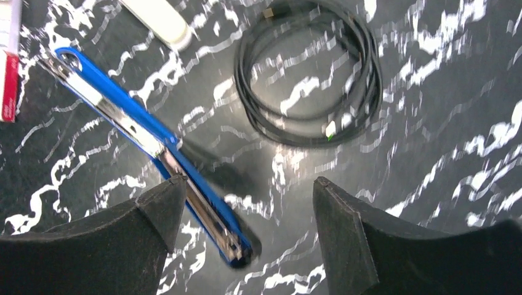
* **gripper lateral delta to the stapler at [148, 132]:** 0.102 meters to the left
* **the stapler at [148, 132] along-axis distance ahead of gripper:** 0.100 meters
